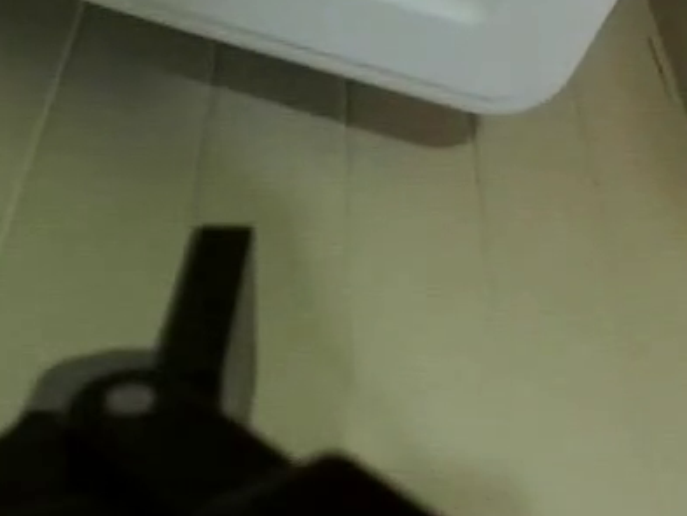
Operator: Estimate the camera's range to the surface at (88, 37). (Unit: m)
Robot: 0.741 m
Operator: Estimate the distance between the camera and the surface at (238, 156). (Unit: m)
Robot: 0.711 m
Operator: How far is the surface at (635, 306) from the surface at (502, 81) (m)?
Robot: 0.163 m
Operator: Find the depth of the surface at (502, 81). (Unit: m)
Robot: 0.647 m
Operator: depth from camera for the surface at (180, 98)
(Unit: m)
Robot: 0.730 m
